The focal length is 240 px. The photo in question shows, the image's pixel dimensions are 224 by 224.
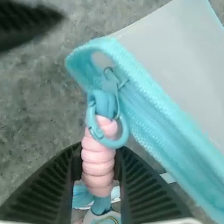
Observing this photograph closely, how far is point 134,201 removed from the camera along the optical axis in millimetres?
92

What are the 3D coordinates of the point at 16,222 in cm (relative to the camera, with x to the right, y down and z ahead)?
(-3.1, 3.6, 7.9)

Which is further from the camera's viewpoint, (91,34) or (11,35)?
(91,34)

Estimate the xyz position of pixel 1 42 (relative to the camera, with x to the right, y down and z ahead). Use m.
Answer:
(-0.046, -0.029, 0.102)

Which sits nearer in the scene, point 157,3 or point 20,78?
point 20,78

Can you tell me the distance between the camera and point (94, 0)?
257 millimetres

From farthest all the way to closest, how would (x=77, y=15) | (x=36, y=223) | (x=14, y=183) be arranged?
(x=77, y=15)
(x=14, y=183)
(x=36, y=223)

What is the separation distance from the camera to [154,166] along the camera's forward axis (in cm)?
24.6

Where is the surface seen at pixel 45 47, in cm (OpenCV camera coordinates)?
(-6.6, -6.5, 24.2)

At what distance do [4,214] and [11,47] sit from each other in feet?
0.23

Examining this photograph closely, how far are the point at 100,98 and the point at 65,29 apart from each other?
150 millimetres

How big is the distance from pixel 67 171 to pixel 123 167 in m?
0.03

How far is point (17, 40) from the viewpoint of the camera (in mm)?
110

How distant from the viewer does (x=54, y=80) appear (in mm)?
239

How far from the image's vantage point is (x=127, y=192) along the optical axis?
0.319 ft

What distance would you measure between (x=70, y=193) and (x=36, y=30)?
0.254 ft

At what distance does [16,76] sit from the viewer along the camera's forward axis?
9.18 inches

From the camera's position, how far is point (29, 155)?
0.23 meters

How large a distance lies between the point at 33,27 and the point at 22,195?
2.98 inches

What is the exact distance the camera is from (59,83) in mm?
240

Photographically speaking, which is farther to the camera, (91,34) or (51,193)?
(91,34)

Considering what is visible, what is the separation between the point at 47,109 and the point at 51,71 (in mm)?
38

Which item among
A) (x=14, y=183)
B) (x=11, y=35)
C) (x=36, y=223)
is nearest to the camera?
(x=36, y=223)
